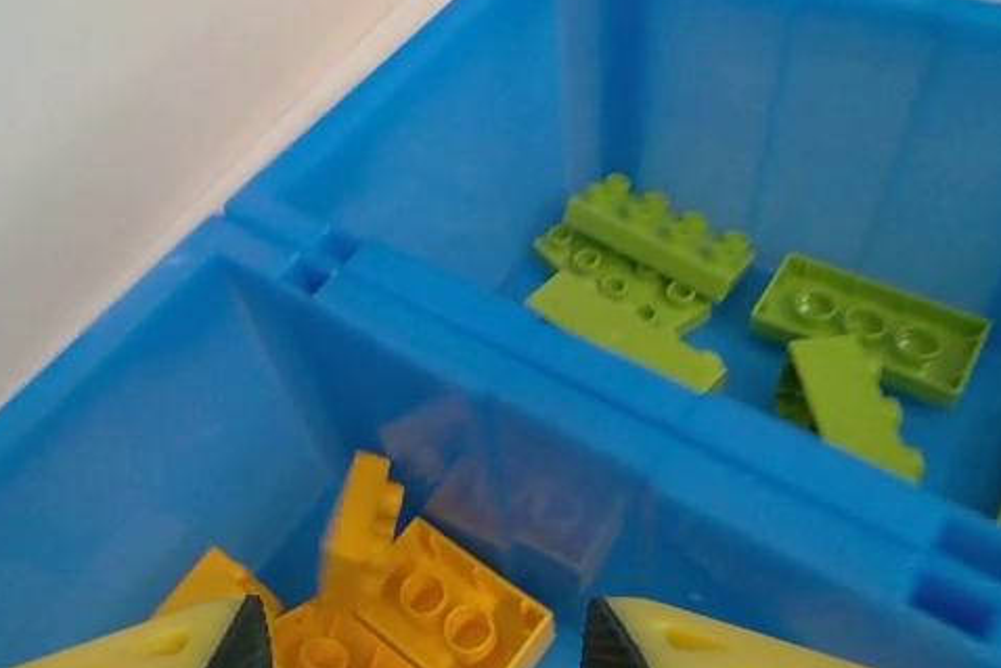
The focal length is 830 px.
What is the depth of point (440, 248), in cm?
27.4
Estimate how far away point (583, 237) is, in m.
0.31
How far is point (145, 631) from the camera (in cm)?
8.1
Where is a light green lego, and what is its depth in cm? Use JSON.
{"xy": [924, 344], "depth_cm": 26.1}
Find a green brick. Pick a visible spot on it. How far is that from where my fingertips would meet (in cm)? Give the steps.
Where the fingertips would meet: at (425, 640), depth ≈ 9.4 cm
Green brick: at (664, 302), depth ≈ 28.9 cm
Forward = object depth - fingertip depth = 28.9 - 9.4 = 19.5 cm
Right of the fingertips ≈ 8.7 cm
Down from the fingertips ≈ -4.6 cm
Total distance = √(forward² + right² + down²) = √(19.5² + 8.7² + (-4.6)²) = 21.8 cm
